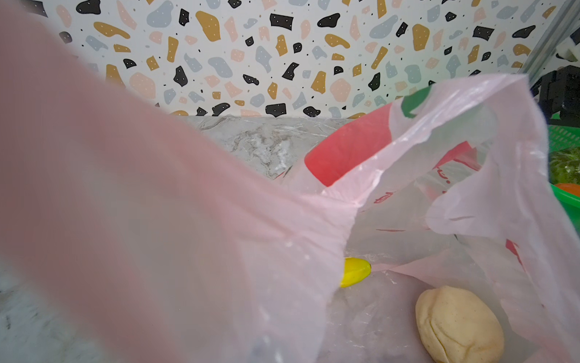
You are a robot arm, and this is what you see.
farther from lens, pixel (240, 20) or pixel (1, 361):
pixel (240, 20)
distance from camera to pixel (386, 28):
60 cm
measured distance the cream bumpy ball at (458, 337) to pixel (383, 330):
7 cm
depth offset pixel (317, 63) relative to the cream bumpy ball at (458, 337):
36 cm
pixel (1, 361)–pixel (364, 103) distance:
79 cm
which farther pixel (364, 103) or pixel (197, 15):
pixel (364, 103)
